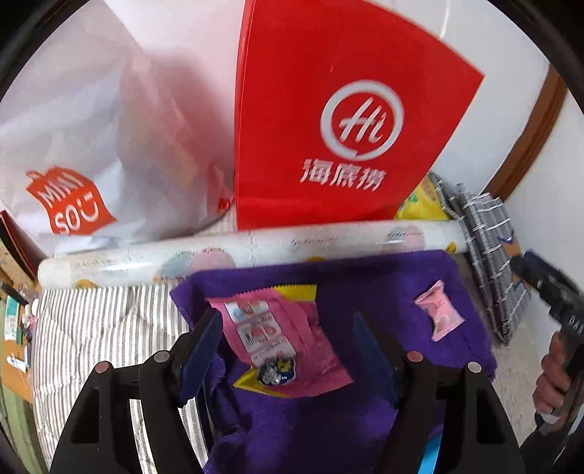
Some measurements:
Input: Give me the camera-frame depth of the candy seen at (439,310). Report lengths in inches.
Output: 8.6 inches
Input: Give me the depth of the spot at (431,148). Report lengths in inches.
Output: 7.7 inches
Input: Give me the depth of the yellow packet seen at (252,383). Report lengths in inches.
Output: 5.0 inches
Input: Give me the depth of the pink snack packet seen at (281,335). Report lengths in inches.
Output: 5.6 inches
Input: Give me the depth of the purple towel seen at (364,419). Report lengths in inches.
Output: 6.3 inches
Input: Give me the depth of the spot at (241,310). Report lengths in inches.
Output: 5.9 inches
